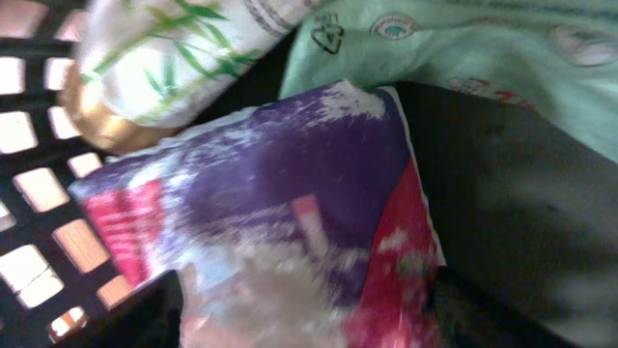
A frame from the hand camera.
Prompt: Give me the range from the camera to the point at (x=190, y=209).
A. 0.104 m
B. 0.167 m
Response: A.

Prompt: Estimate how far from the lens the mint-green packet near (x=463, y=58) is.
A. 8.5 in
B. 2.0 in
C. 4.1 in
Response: C.

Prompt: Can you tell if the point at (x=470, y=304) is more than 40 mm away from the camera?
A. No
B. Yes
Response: B.

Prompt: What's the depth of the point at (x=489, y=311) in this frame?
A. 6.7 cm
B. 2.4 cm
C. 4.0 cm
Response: A.

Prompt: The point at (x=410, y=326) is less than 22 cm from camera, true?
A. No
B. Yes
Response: B.

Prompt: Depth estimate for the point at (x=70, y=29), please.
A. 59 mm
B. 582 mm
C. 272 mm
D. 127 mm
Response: D.

